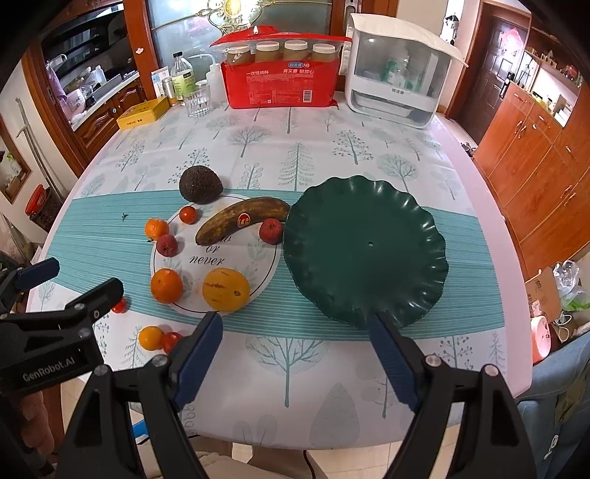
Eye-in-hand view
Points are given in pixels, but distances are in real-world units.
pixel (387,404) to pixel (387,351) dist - 197 millimetres
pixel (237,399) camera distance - 216 millimetres
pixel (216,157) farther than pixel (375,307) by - 144 millimetres
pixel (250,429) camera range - 199 millimetres
